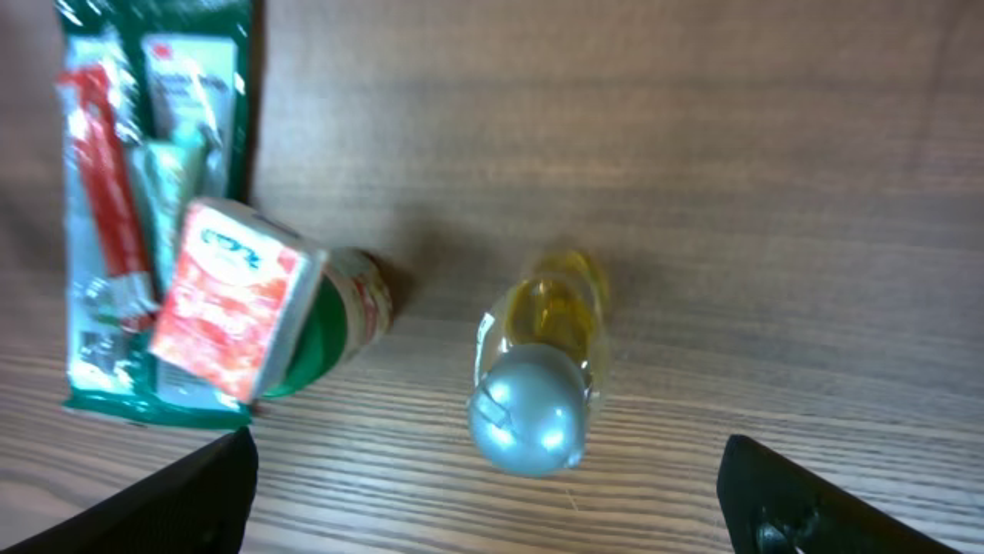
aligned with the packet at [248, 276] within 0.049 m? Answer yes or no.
no
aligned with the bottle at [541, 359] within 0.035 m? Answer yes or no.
yes
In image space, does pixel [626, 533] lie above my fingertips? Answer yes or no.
no
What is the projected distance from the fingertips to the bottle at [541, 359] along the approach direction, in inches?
approximately 1.6 in
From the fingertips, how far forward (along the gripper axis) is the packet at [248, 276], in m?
approximately 0.111 m
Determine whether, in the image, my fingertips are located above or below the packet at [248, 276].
below
